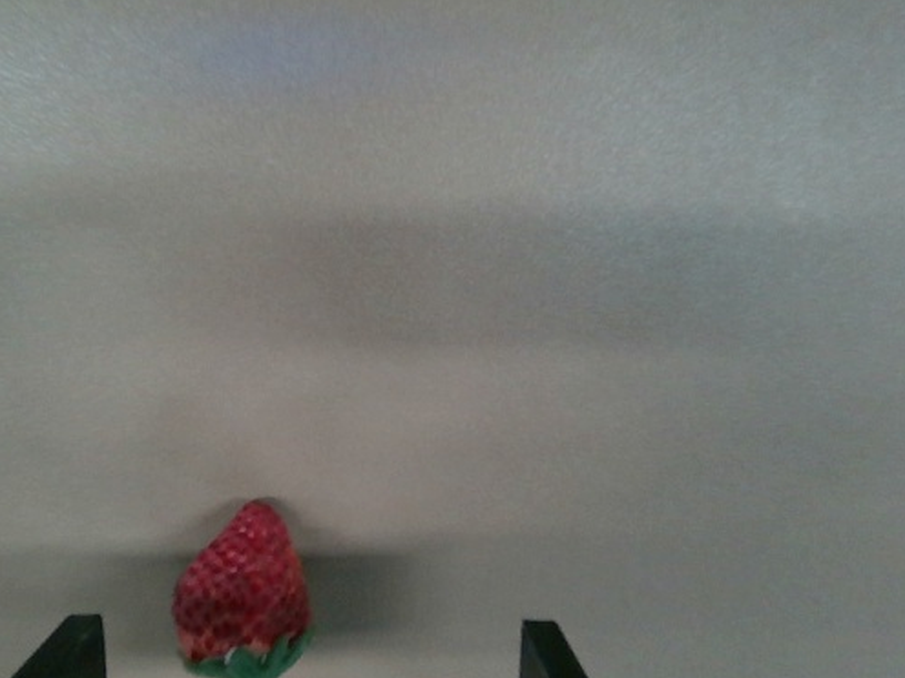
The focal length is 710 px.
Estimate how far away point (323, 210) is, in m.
0.153
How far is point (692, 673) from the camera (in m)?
0.196
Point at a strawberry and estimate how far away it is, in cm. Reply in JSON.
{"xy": [241, 611], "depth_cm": 15.0}
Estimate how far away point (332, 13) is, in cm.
14.2
